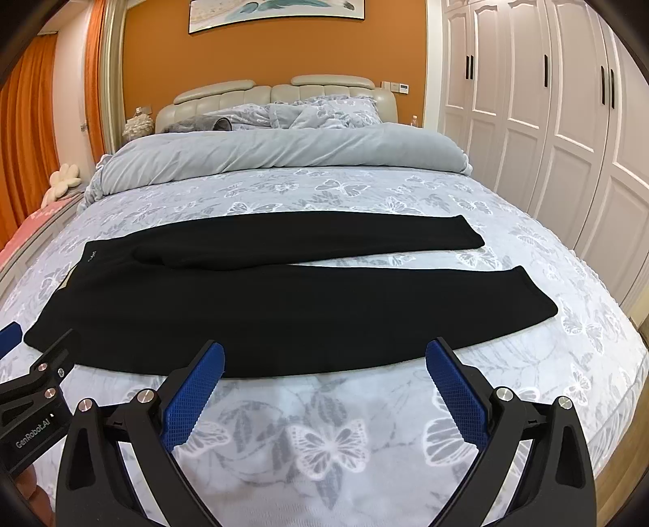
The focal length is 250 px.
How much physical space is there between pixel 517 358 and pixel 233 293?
0.38 m

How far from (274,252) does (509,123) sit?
168.1cm

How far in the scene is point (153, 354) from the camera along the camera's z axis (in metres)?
0.23

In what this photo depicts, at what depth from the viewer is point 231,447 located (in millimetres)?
171

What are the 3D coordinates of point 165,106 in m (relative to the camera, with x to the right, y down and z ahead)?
(-1.343, -1.392, 1.437)

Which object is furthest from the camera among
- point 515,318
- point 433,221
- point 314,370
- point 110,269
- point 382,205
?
point 382,205

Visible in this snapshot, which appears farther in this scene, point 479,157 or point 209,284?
point 479,157

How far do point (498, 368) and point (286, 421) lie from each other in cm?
23.7

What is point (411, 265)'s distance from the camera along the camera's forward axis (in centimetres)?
38.0

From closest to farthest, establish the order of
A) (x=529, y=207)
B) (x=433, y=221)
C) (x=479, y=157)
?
(x=433, y=221), (x=529, y=207), (x=479, y=157)

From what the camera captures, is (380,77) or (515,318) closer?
(515,318)

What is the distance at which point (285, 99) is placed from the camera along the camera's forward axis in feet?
4.66

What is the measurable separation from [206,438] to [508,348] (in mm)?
349

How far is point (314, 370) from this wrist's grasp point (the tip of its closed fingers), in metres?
0.12

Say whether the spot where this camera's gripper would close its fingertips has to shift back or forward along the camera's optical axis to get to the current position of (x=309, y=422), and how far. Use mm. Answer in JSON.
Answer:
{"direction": "forward", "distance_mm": 67}

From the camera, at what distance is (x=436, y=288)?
12.99 inches

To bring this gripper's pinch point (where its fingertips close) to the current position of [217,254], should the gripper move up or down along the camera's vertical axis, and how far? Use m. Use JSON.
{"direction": "up", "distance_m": 0.065}

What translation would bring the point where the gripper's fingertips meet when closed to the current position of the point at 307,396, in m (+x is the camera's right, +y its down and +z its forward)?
(-0.018, 0.080, 0.089)

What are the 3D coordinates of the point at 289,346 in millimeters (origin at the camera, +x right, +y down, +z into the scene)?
(-38, 78, 257)

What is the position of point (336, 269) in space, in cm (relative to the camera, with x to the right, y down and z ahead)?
(1.5, -0.5, 36.2)

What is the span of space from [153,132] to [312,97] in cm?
133.8

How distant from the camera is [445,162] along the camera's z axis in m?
0.84

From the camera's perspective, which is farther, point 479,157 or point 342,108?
point 479,157

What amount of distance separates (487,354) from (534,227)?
0.55m

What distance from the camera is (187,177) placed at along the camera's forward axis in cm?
83.2

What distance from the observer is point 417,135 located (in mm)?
819

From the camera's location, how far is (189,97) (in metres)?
1.33
